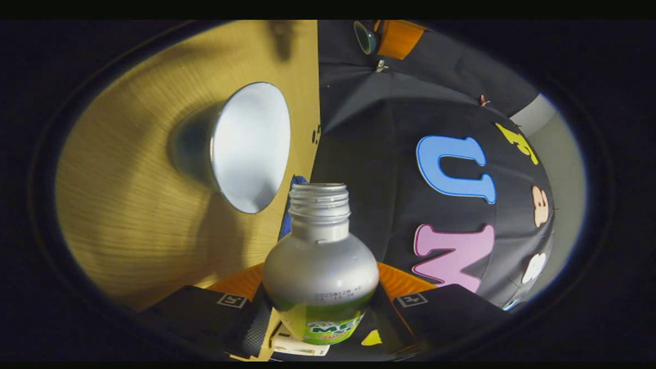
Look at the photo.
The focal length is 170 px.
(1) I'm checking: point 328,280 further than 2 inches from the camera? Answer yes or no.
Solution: Yes
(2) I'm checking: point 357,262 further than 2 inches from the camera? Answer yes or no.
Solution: Yes
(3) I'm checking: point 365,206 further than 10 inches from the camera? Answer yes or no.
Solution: Yes
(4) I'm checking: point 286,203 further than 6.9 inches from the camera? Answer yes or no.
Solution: Yes
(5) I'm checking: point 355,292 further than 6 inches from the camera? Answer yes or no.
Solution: No
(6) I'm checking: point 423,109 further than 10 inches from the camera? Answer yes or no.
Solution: Yes
